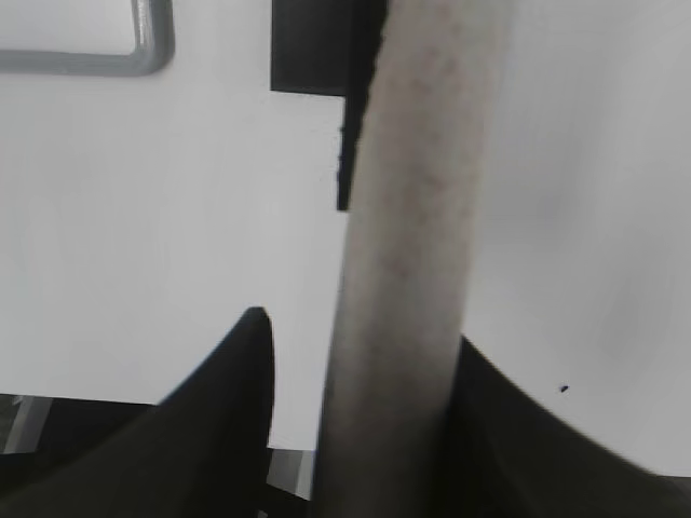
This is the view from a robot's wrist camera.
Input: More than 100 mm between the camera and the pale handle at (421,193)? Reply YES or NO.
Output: NO
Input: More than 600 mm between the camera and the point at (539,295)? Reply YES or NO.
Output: NO
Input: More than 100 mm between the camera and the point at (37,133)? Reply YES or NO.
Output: YES
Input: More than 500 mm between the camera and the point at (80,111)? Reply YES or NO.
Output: NO
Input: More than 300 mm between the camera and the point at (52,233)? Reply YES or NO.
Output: NO
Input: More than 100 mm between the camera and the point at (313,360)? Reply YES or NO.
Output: YES
